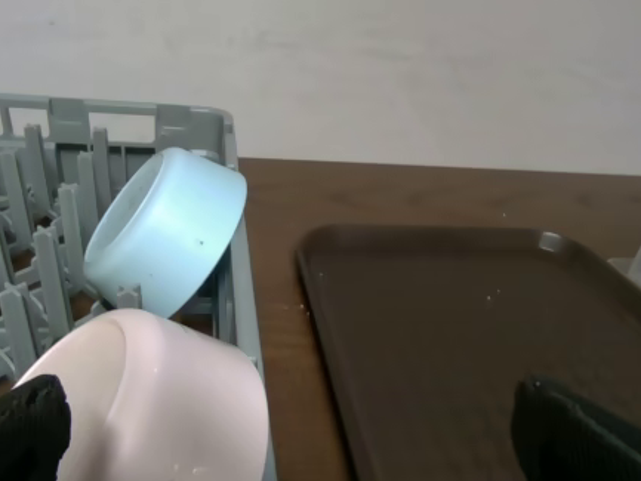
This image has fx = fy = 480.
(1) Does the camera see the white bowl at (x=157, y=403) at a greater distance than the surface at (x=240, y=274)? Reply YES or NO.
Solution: NO
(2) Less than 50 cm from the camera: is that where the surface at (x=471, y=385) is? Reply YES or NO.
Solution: YES
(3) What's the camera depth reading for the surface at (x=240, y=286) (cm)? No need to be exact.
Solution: 22 cm
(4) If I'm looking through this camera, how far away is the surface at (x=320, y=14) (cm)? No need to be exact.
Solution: 54 cm
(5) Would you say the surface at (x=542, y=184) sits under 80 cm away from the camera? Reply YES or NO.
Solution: YES
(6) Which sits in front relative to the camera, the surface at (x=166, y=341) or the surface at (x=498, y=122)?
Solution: the surface at (x=166, y=341)
